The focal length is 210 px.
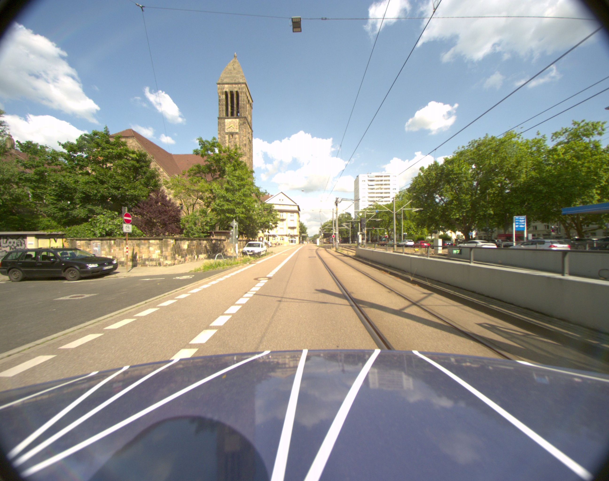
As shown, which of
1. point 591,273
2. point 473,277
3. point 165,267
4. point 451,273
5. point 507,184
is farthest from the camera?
point 507,184

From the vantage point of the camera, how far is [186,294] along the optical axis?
719cm

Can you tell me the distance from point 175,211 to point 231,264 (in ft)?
33.8

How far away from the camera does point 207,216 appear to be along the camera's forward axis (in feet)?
72.9

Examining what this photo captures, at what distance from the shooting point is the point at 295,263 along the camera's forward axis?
50.4 feet

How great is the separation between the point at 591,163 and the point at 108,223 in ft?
213

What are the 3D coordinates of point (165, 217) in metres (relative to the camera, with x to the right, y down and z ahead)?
(-12.23, -2.25, 18.70)

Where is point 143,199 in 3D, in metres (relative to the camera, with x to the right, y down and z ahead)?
(-14.11, -3.75, 18.66)

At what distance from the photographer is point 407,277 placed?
28.2 ft

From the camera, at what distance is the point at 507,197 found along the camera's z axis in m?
42.2

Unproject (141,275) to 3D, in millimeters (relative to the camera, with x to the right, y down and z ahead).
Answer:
(-8711, 1713, 11345)

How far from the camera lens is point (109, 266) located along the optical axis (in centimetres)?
1055

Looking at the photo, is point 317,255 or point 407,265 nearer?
point 407,265

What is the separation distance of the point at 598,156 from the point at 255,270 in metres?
57.0

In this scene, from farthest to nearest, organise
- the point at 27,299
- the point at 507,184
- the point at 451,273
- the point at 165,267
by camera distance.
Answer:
the point at 507,184, the point at 165,267, the point at 27,299, the point at 451,273

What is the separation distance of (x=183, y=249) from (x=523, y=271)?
2021cm

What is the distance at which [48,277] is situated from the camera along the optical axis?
9.49 meters

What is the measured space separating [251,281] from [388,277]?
19.6ft

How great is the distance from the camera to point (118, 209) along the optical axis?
893 inches

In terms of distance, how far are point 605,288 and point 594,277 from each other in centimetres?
123

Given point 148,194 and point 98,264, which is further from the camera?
point 148,194

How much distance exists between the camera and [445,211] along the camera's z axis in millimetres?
42790

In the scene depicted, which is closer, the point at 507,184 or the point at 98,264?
the point at 98,264
